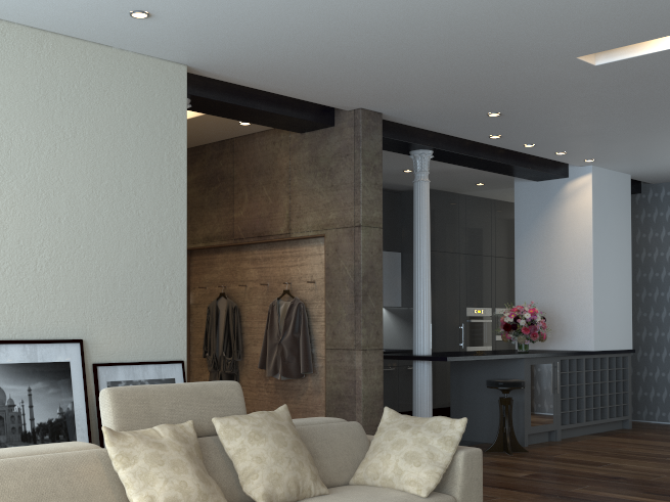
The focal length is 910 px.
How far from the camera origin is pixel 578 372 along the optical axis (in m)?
10.1

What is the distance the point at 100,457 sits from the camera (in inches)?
148

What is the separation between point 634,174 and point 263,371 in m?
5.36

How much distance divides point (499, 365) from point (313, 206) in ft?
9.55

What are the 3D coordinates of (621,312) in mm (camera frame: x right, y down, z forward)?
(3297, 716, 10691)

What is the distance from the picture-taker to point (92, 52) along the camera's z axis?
567cm

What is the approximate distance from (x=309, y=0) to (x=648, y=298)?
804 centimetres

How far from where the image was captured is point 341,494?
4.39 meters

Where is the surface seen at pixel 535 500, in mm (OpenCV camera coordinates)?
(1394, 1739, 6330)

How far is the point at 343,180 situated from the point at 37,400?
3.37 m

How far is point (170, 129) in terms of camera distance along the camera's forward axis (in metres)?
6.08

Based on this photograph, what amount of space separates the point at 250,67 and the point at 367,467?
9.85ft

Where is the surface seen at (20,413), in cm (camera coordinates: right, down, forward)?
(-180, 93, 505)

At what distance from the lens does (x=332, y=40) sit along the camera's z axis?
5751 millimetres

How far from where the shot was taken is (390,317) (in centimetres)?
1216

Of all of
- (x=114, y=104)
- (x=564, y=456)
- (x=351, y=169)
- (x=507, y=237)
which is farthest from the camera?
(x=507, y=237)

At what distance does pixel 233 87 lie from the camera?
6904 mm

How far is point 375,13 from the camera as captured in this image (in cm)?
529

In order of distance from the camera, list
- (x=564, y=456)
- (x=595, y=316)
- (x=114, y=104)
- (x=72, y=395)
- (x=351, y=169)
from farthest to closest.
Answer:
(x=595, y=316) → (x=564, y=456) → (x=351, y=169) → (x=114, y=104) → (x=72, y=395)

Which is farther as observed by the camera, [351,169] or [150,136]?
[351,169]

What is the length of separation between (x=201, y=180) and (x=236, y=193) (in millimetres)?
569
